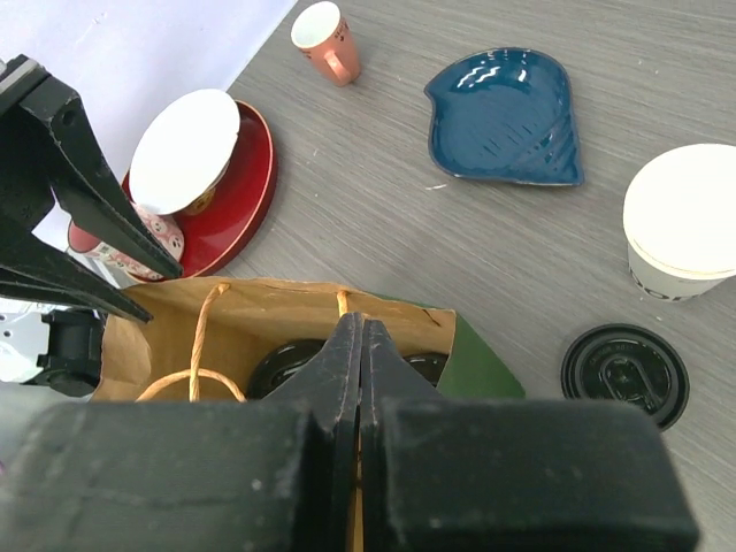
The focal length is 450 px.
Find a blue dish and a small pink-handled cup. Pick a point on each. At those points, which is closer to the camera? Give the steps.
Blue dish: at (501, 125), depth ≈ 48.6 cm
Small pink-handled cup: at (162, 227), depth ≈ 60.9 cm
Comparison: 48.6 < 60.9
Answer: blue dish
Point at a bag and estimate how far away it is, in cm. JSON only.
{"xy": [242, 319], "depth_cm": 30.5}
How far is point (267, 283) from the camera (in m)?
0.238
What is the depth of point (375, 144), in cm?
56.7
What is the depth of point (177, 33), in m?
0.700
